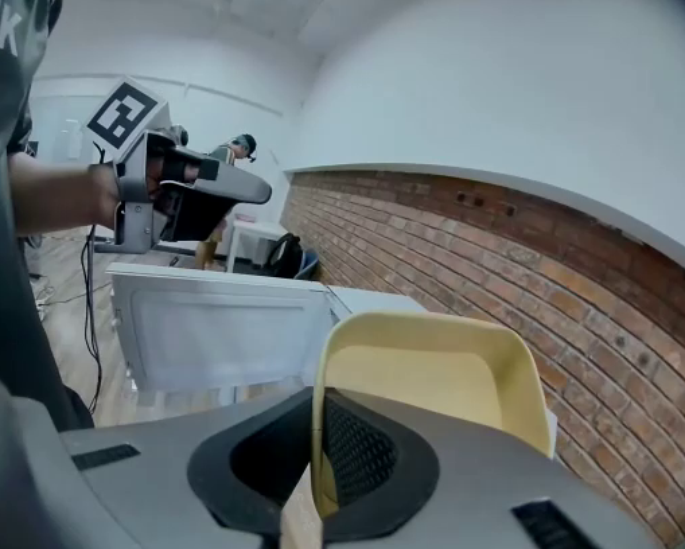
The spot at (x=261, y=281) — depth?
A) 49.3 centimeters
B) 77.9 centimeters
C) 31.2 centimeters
C
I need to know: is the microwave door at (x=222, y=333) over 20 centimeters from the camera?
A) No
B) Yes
B
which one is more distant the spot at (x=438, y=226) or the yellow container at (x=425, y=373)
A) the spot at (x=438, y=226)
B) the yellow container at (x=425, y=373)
A
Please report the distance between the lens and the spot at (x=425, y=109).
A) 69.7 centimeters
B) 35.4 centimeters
A
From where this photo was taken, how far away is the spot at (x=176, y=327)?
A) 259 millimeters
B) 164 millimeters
A
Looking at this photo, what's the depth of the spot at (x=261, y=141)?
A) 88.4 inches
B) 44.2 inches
A
